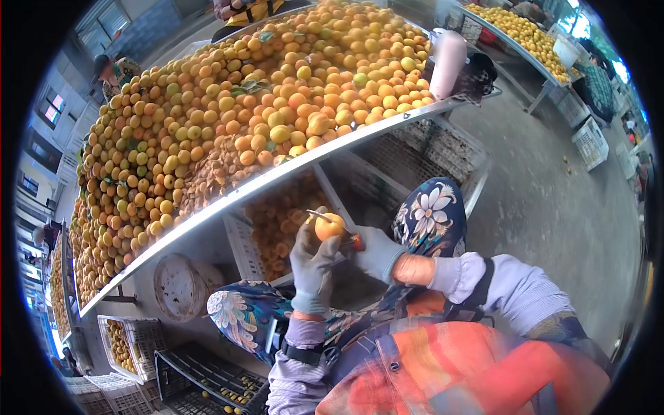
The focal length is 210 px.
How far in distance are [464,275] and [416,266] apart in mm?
73

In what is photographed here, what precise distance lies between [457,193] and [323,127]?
0.314 metres

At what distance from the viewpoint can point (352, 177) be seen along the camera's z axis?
0.859 m

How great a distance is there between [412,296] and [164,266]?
0.888m

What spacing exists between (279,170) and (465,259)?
0.377 metres

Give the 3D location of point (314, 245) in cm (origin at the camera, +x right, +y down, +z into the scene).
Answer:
(-3.4, 4.5, 30.2)

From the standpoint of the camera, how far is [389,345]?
0.228 meters

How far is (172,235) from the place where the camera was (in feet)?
1.356

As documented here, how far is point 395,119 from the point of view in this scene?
1.447ft

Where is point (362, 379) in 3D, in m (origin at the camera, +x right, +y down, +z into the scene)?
(0.031, 0.211, 0.210)

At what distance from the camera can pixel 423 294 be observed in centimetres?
37.9

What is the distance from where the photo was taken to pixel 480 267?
0.780 ft

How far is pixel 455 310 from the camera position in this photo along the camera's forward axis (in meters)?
0.265

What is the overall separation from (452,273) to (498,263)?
73mm

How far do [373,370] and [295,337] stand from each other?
4.82 inches

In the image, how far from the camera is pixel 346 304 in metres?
0.804

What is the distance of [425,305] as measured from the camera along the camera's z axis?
0.357 m

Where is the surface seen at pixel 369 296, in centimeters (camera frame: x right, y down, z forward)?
(12.2, 31.8, 77.7)
